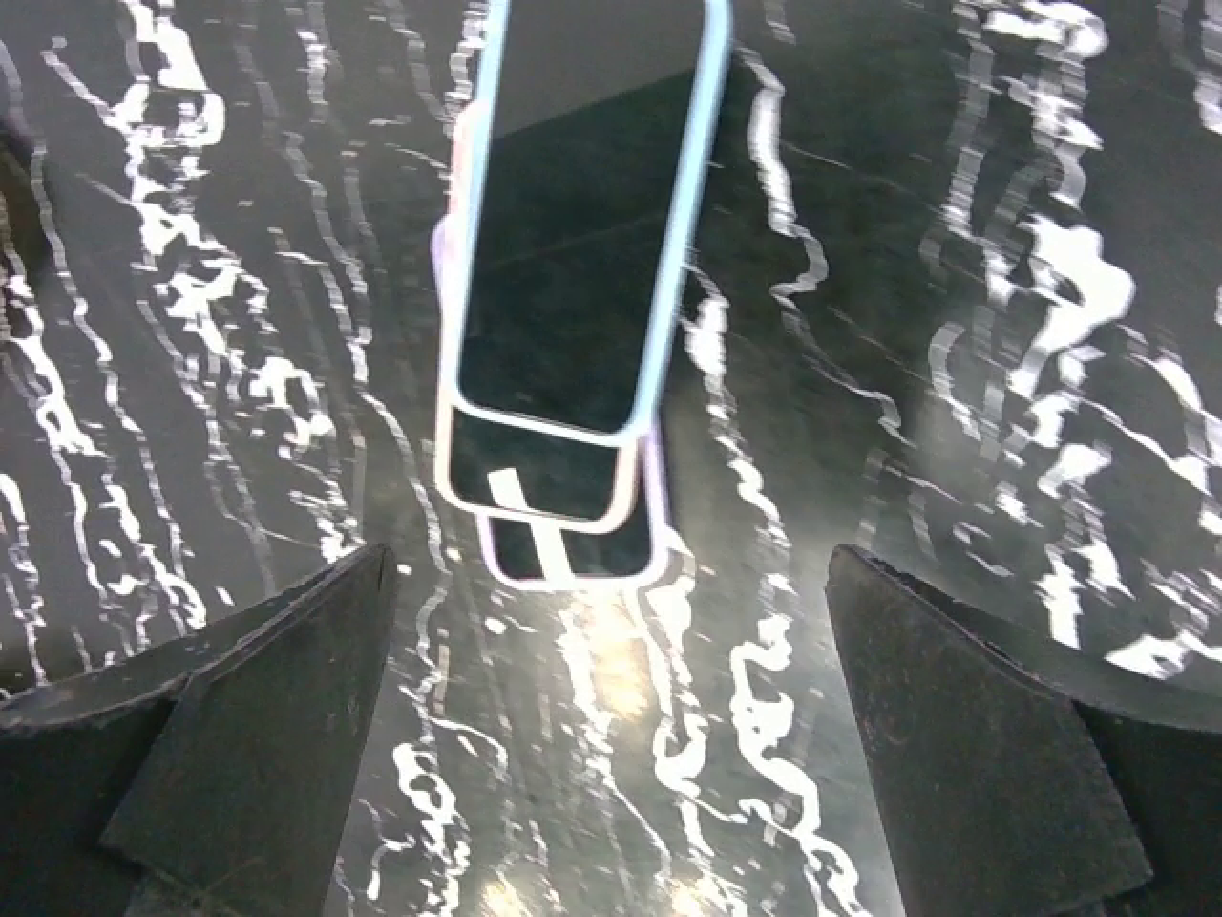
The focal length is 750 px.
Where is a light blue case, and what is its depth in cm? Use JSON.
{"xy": [701, 113], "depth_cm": 23.3}
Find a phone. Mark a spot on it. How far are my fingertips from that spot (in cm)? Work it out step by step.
Where the fingertips would meet: at (609, 564), depth ≈ 14.9 cm
Phone: at (596, 90), depth ≈ 23.8 cm
Ahead = object depth - fingertip depth = 23.8 - 14.9 = 8.9 cm
Right of the fingertips ≈ -0.5 cm
Down from the fingertips ≈ -13.9 cm
Total distance = sqrt(ahead^2 + right^2 + down^2) = sqrt(8.9^2 + (-0.5)^2 + (-13.9)^2) = 16.5 cm
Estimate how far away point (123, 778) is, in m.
0.068
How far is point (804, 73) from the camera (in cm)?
25.4
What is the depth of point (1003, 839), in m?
0.082
